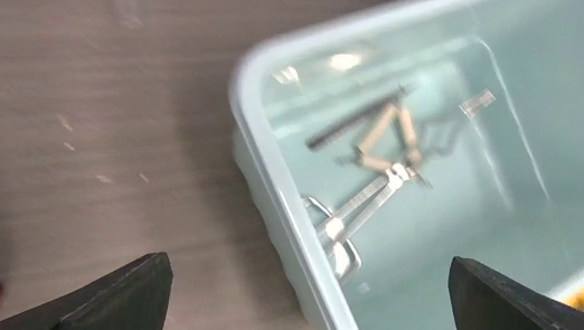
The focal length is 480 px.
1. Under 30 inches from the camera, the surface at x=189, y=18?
Yep.
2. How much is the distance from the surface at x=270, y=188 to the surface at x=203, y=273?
~5.9 inches.
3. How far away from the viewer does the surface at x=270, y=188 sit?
~9.9 inches.
